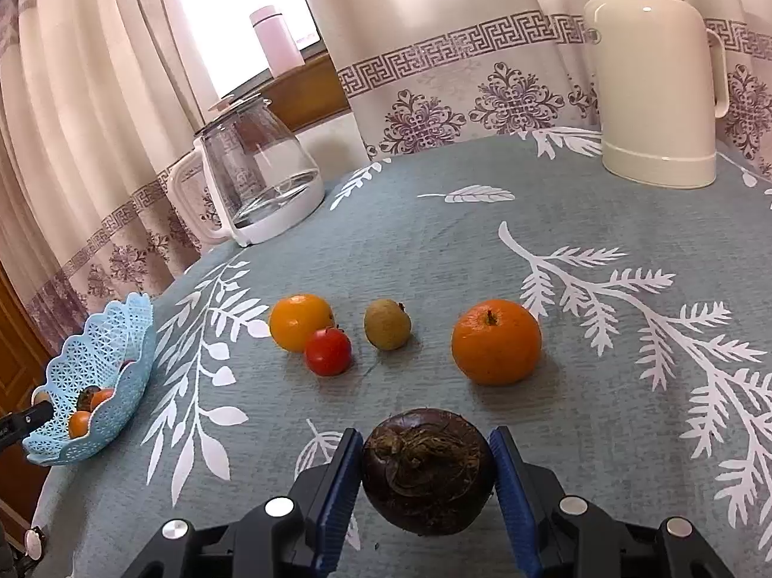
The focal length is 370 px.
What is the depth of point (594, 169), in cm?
30.7
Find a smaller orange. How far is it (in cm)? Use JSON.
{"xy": [298, 320], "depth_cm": 21.2}
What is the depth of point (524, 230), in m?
0.25
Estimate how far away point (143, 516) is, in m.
0.16
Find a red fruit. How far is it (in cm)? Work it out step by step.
Pixel: (329, 350)
Opposite edges: (303, 355), (352, 349)
Apparent span = √((352 - 303)² + (355 - 349)²) = 49 px
Real span ≈ 2.8 cm
Distance = focal length × real span / apparent span = 370 × 2.8 / 49 = 21.1 cm
